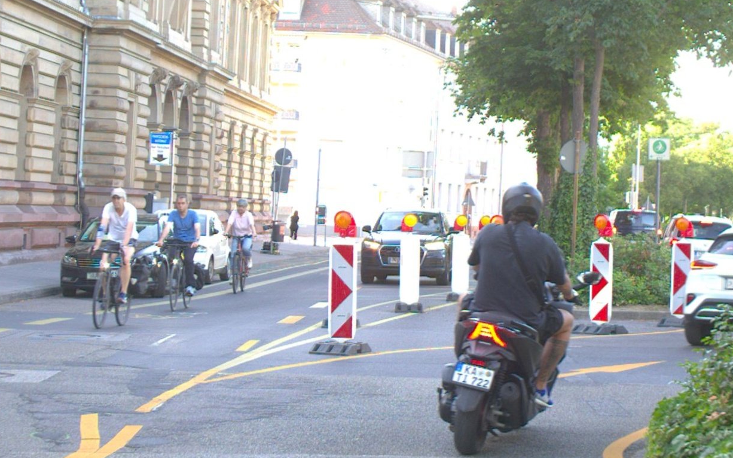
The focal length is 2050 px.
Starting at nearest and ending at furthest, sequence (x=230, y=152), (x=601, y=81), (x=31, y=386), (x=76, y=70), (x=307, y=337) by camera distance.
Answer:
(x=31, y=386)
(x=307, y=337)
(x=601, y=81)
(x=76, y=70)
(x=230, y=152)

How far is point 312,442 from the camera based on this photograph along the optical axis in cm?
1328

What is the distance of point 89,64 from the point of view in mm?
47213

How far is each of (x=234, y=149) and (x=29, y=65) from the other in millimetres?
23725

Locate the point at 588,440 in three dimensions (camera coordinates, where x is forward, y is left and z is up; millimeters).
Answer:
(13764, -1481, -1408)

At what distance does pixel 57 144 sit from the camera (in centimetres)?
4509

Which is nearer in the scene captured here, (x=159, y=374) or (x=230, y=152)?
(x=159, y=374)

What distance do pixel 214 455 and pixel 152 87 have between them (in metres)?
38.9

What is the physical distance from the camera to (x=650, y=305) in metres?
31.5

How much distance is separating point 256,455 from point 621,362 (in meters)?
9.42

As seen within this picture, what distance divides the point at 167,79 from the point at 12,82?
40.0 feet

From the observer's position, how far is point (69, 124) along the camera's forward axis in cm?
4624

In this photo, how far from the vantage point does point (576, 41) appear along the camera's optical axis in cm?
3709

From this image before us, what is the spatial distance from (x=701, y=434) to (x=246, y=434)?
371cm

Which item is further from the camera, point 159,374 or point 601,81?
point 601,81

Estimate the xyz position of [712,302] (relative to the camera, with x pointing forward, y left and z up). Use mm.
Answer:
(23532, -3941, -831)

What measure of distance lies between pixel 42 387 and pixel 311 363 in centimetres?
411

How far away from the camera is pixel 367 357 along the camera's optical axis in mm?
21481

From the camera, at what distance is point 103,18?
47838mm

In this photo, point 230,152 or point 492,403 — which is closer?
point 492,403

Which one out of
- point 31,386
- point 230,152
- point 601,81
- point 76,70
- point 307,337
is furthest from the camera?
point 230,152

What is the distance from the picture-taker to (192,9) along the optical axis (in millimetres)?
58704

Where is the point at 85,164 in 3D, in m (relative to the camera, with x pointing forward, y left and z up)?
(48.00, 6.62, 1.50)
